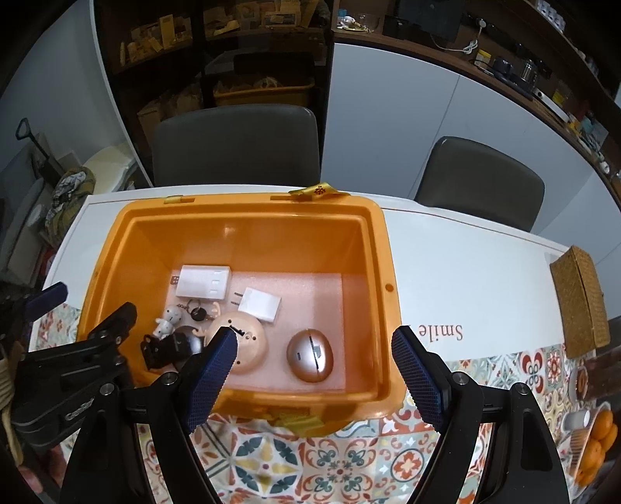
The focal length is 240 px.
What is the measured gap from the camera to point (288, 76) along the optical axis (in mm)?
722

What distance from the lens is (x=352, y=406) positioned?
13.9 cm

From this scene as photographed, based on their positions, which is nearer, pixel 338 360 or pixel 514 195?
pixel 338 360

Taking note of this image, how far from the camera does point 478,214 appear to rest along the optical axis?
0.45m

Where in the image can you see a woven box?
(578, 302)

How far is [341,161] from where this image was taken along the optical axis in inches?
31.88

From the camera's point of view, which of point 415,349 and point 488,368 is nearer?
point 415,349

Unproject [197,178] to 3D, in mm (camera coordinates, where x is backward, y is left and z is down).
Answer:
(-469, 263, -199)

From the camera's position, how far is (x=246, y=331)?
0.826 feet

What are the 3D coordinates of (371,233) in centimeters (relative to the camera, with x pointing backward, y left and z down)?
(-21.4, -5.2, -3.1)

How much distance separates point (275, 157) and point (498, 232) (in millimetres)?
518

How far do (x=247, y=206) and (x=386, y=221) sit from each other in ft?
0.87

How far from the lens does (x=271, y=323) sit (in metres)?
0.30

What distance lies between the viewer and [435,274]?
0.36 meters

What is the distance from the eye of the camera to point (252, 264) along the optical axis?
309mm

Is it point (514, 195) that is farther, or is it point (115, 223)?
point (514, 195)

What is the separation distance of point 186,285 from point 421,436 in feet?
1.26

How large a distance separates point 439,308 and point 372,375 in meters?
0.22
